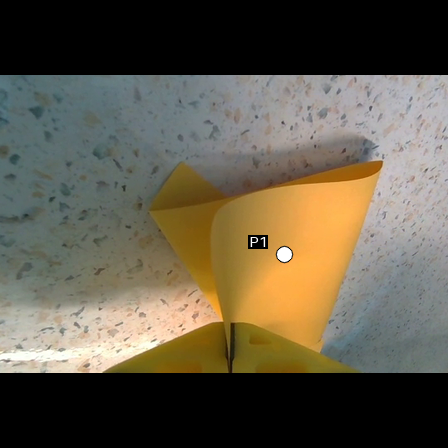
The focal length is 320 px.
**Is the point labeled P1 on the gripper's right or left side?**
Right.

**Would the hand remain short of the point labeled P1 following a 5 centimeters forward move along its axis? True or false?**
False.

